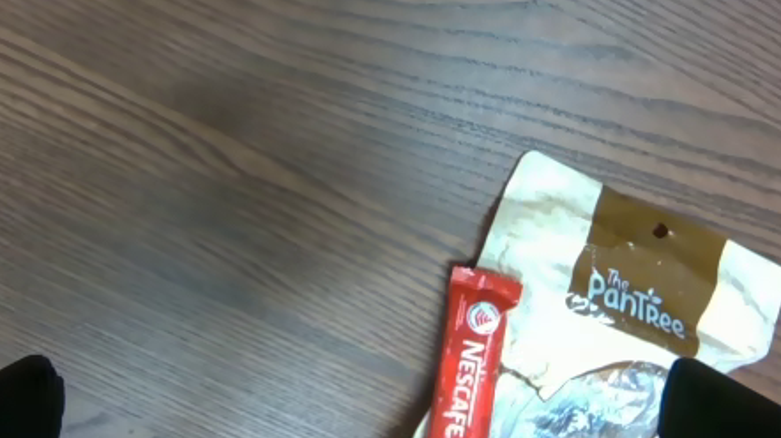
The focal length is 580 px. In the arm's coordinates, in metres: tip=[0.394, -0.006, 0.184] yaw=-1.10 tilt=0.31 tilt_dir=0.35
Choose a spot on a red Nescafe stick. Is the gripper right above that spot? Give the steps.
Red Nescafe stick: pixel (485, 294)
Going straight down, the gripper lands at: (339, 198)
Gap right in the image ≈ 0.070 m
Gap up in the image ≈ -0.043 m
Image right, in the arm's axes = (cos(yaw), sin(yaw)) = (cos(-1.10), sin(-1.10)) = (0.454, -0.891)
Image up, in the arm's axes = (-sin(yaw), cos(yaw)) = (0.891, 0.454)
Move = gap right × image right + gap up × image up = 0.070 × (0.454, -0.891) + (-0.043) × (0.891, 0.454) = (-0.007, -0.082) m
Goal = tip + move = (0.394, -0.006) + (-0.007, -0.082) = (0.387, -0.088) m
Length of the move = √((-0.007)² + (-0.082)²) = 0.082 m
Lined up (within 0.02 m)? 0.082 ≥ 0.02, so no
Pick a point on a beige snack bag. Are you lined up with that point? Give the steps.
Beige snack bag: pixel (649, 292)
Going straight down, the gripper lands at: (339, 198)
Gap right in the image ≈ 0.151 m
Gap up in the image ≈ -0.043 m
Image right, in the arm's axes = (cos(yaw), sin(yaw)) = (cos(-1.10), sin(-1.10)) = (0.454, -0.891)
Image up, in the arm's axes = (-sin(yaw), cos(yaw)) = (0.891, 0.454)
Move = gap right × image right + gap up × image up = 0.151 × (0.454, -0.891) + (-0.043) × (0.891, 0.454) = (0.030, -0.154) m
Goal = tip + move = (0.394, -0.006) + (0.030, -0.154) = (0.424, -0.160) m
Length of the move = √(0.030² + (-0.154)²) = 0.157 m
Lined up (within 0.02 m)? 0.157 ≥ 0.02, so no
